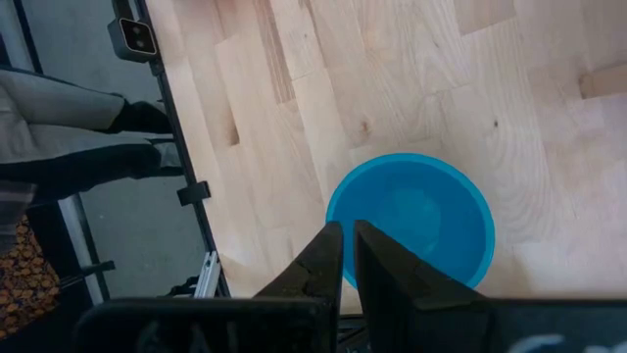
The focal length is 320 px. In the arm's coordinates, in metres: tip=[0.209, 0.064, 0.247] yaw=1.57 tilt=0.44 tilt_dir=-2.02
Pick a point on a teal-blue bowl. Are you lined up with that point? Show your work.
Teal-blue bowl: at (411, 221)
Spot straight below the gripper: (411, 165)
Offset right in the picture ≈ -0.001 m
Offset up in the picture ≈ -0.069 m
Picture right, in the arm's axes = (cos(yaw), sin(yaw)) = (cos(1.57), sin(1.57)) = (0.001, 1.000)
Picture up, in the arm's axes = (-sin(yaw), cos(yaw)) = (-1.000, 0.001)
Move = offset right * picture right + offset up * picture up = -0.001 * (0.001, 1.000) + (-0.069) * (-1.000, 0.001) = (0.069, -0.001) m
New position = tip + move = (0.209, 0.064) + (0.069, -0.001) = (0.278, 0.063) m
Distance to move = sqrt(0.069^2 + (-0.001)^2) = 0.069 m
Lined up (within 0.02 m)? 0.069 >= 0.02, so no
